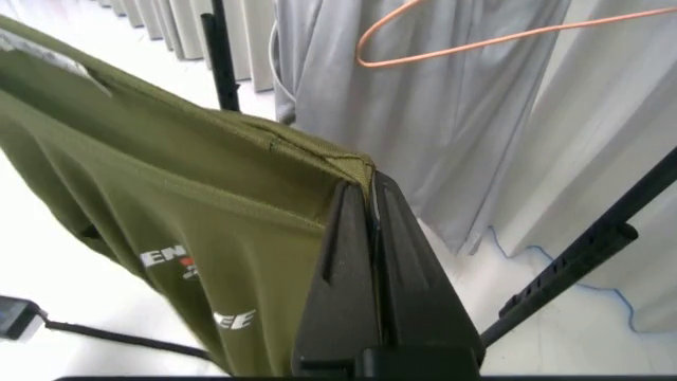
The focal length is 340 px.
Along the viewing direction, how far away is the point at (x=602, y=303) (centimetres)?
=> 107.5 centimetres.
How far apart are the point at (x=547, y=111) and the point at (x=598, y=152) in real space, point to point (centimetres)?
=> 16.0 centimetres.
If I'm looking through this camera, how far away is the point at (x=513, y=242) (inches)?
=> 45.0 inches.
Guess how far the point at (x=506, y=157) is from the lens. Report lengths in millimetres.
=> 564 millimetres.
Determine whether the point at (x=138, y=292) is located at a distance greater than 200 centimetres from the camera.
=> No.
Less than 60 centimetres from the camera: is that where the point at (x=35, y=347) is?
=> No.
